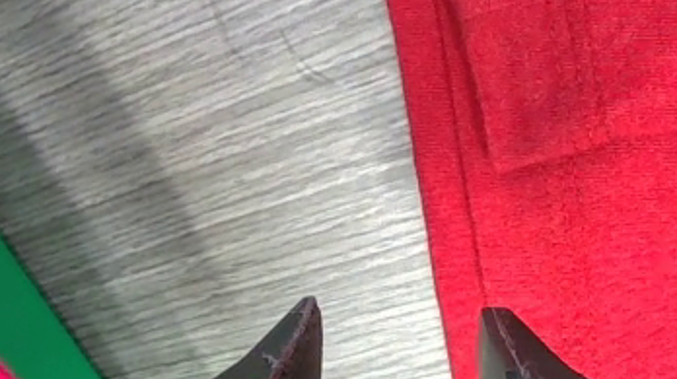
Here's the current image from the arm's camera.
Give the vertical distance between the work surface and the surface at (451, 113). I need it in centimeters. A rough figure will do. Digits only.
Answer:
0
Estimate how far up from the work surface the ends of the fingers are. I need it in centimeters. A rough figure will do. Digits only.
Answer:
4
